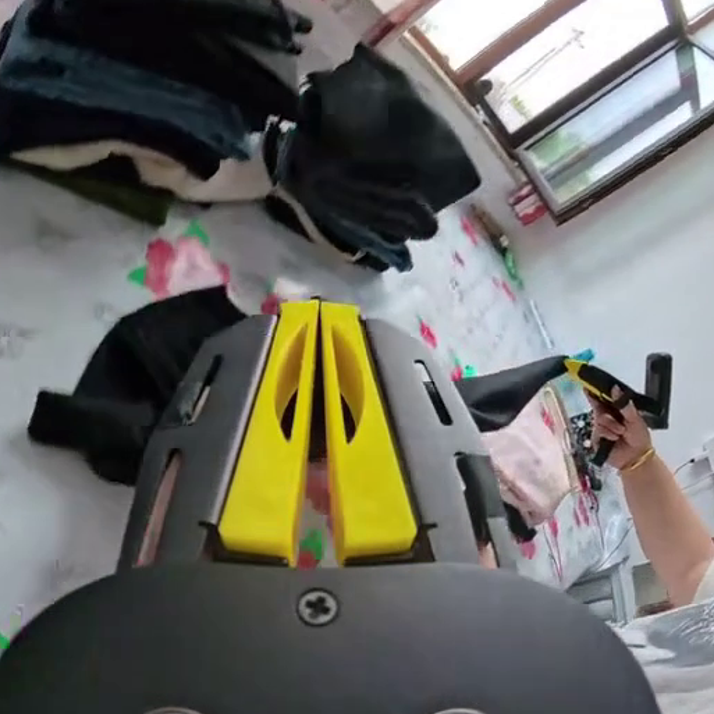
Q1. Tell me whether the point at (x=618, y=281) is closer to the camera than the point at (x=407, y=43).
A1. no

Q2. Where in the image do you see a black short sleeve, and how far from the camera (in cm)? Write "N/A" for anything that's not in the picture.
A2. (x=132, y=377), 37.5 centimeters

